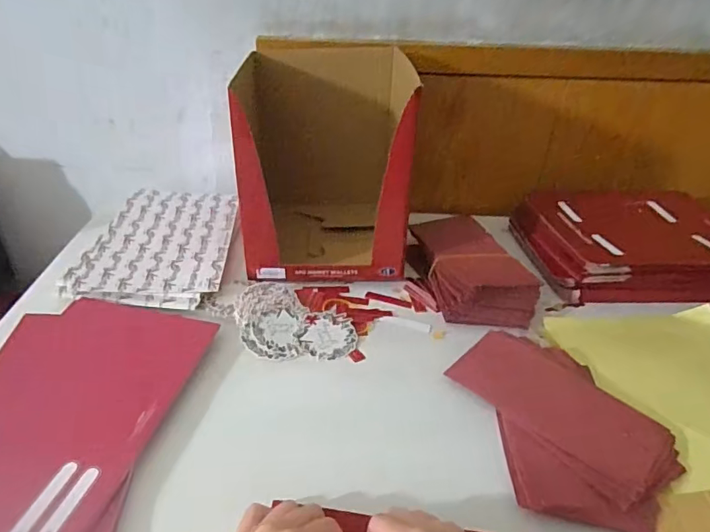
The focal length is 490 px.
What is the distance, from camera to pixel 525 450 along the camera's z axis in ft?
1.395

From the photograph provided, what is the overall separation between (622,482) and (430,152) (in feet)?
1.774

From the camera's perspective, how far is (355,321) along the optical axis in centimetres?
57.3

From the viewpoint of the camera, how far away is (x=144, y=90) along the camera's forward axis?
726 millimetres

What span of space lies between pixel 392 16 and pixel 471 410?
0.552 m

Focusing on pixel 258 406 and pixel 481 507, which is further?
pixel 258 406

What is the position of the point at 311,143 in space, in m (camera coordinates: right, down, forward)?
(-0.068, -0.186, 0.739)

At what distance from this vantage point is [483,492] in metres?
0.399

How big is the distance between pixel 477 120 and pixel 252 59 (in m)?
0.355

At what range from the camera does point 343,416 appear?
467 millimetres

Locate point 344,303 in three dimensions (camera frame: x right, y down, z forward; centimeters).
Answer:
(-1.4, 4.7, 60.0)

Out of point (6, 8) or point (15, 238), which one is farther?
point (15, 238)

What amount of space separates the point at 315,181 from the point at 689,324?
509 mm

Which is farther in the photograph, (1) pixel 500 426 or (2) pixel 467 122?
(2) pixel 467 122

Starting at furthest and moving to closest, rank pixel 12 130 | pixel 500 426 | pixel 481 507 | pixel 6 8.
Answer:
pixel 12 130
pixel 6 8
pixel 500 426
pixel 481 507

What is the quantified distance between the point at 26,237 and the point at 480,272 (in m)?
0.769

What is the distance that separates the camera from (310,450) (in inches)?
17.15

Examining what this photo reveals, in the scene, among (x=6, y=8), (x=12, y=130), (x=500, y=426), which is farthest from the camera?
(x=12, y=130)

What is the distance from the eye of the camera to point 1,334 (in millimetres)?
499

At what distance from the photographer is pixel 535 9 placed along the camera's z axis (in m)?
0.716

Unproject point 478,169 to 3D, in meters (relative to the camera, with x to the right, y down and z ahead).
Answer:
(0.200, -0.157, 0.814)

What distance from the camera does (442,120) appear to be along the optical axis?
775 millimetres

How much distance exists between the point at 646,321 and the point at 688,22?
472 mm
